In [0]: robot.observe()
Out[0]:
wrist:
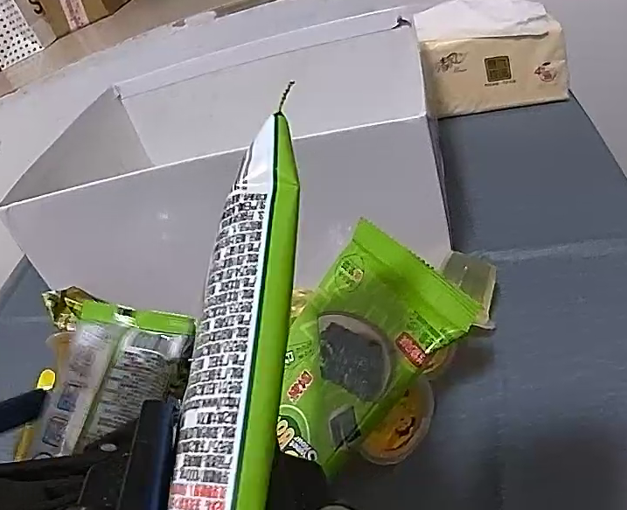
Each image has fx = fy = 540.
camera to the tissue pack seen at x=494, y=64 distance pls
440mm

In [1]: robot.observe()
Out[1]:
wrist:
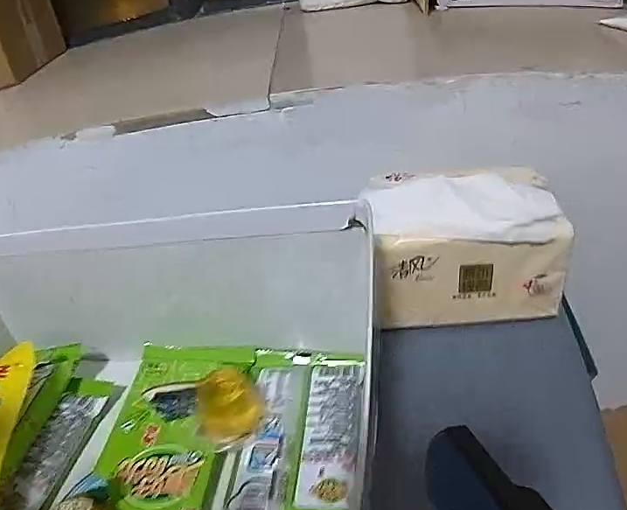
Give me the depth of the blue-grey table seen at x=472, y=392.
322mm

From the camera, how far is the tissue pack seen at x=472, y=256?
332mm

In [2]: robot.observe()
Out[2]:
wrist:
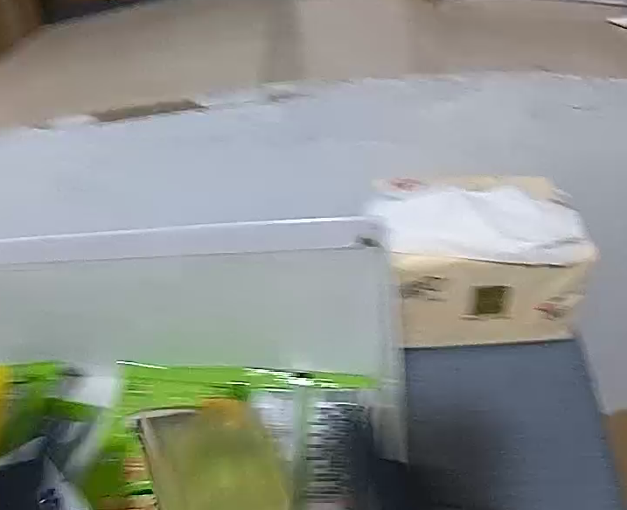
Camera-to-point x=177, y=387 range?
309mm

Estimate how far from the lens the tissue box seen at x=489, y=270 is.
299mm

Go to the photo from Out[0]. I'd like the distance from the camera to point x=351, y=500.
237mm

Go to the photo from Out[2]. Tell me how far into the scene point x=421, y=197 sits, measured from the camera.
304mm

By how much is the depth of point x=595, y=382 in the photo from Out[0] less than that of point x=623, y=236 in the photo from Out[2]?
225mm

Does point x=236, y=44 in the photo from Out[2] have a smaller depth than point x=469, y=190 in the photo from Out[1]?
no

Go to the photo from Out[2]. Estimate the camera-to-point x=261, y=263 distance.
272mm

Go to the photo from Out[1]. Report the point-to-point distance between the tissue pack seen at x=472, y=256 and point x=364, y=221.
87mm

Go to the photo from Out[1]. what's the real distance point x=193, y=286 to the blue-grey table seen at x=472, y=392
188mm

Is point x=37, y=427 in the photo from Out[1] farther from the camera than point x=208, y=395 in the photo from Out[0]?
yes

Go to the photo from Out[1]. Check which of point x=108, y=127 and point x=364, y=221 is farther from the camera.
point x=108, y=127

